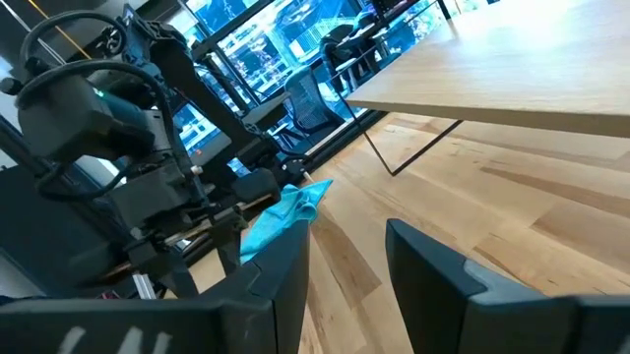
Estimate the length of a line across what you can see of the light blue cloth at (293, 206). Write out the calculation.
True span ≈ 20.0 cm
Edge pixels: (247, 235), (331, 183)
Span in the image = √((331 − 247)² + (235 − 183)²) = 99 px
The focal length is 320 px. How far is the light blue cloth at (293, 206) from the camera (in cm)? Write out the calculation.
Distance = focal length × true span / span in the image = 320 × 20.0 / 99 = 64.6 cm
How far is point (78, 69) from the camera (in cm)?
22.6
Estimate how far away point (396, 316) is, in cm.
30.2
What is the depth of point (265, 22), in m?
3.472
